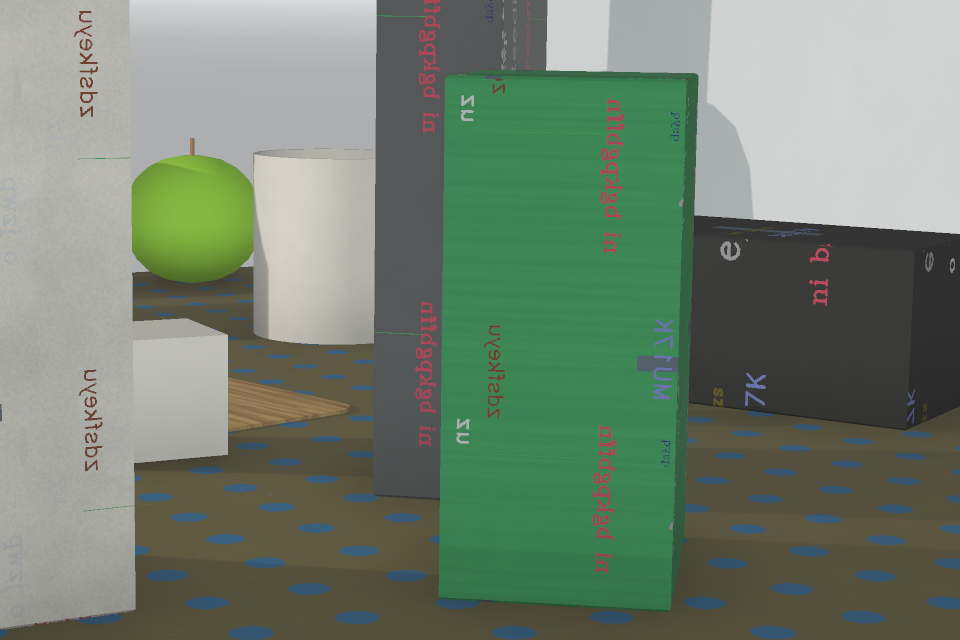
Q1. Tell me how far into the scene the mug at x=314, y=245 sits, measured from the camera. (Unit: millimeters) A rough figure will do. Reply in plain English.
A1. About 960 mm from the camera.

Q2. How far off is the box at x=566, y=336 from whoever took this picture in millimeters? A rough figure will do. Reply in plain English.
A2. About 523 mm from the camera.

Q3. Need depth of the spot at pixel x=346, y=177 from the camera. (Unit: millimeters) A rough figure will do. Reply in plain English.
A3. About 956 mm from the camera.

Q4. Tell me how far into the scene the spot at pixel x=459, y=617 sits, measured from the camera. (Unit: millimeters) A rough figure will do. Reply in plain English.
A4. 523 mm from the camera.

